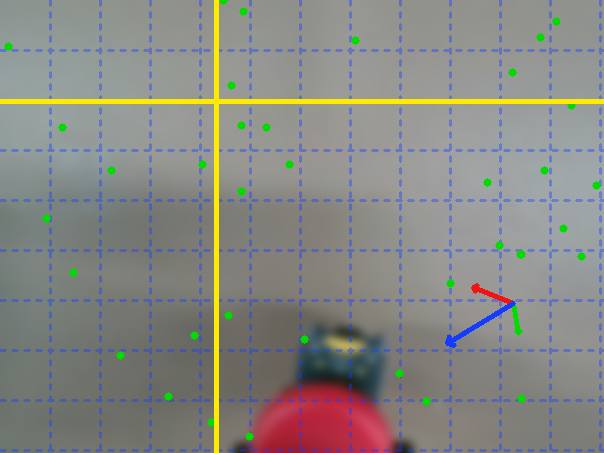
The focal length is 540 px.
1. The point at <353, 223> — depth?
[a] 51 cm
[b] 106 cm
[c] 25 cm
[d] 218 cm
c
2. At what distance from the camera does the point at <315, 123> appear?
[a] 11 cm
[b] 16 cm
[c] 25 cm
c
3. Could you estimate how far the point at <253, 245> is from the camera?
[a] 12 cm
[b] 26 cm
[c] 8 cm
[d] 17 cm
b
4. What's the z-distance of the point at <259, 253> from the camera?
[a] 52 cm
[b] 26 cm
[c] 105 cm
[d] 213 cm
b
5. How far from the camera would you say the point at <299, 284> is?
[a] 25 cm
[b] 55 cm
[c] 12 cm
a
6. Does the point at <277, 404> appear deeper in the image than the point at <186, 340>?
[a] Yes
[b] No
b
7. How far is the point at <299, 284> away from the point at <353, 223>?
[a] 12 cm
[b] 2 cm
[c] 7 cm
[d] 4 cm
d
